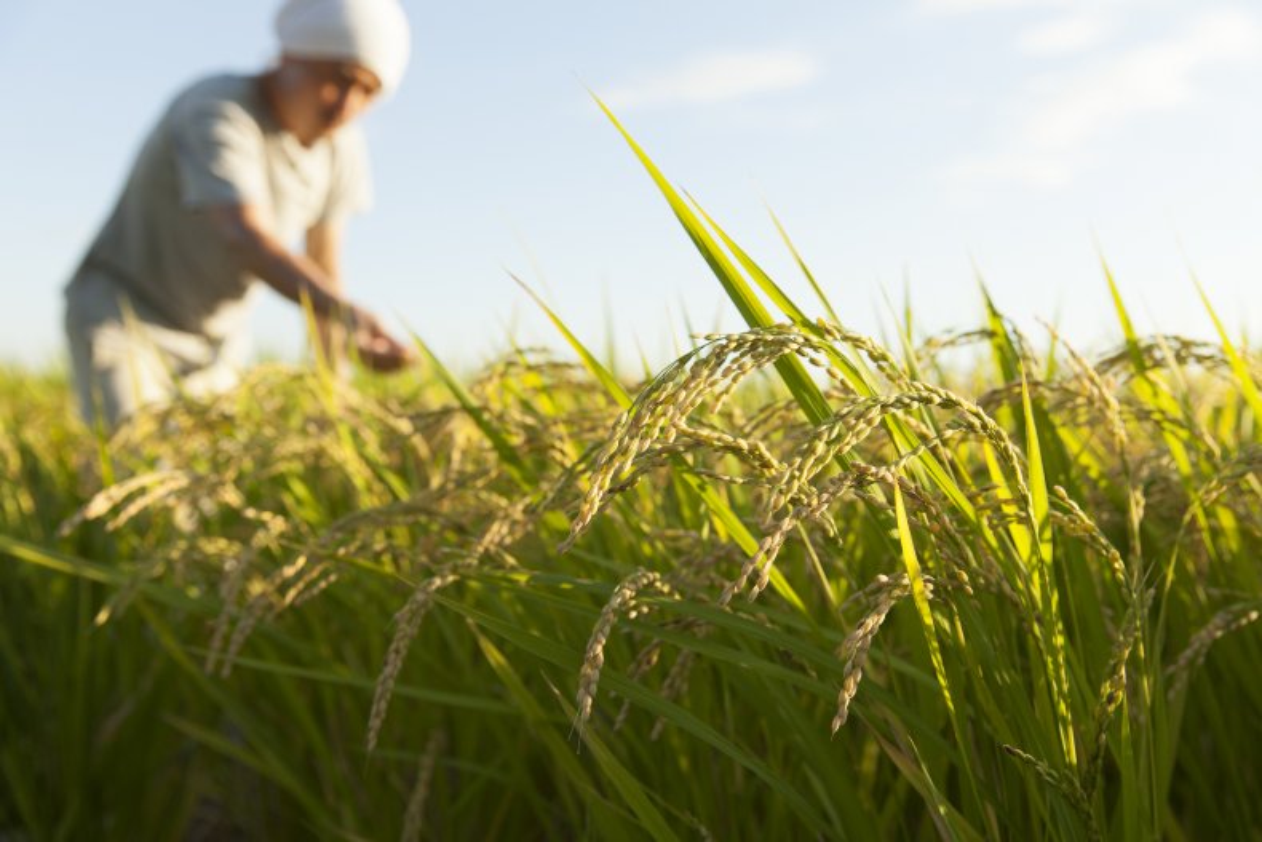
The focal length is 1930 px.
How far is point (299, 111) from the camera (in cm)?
450.2
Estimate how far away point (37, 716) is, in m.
3.136
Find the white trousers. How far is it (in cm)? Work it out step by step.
Position in the image: (136, 353)
Endpoints: (66, 326), (230, 387)
Apparent span = sqrt((230 - 66)**2 + (387 - 326)**2) = 175 px
True span ~ 41.0 cm
Distance = focal length * true span / apparent span = 1930 * 41.0 / 175 = 452.2 cm
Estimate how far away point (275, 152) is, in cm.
453.2
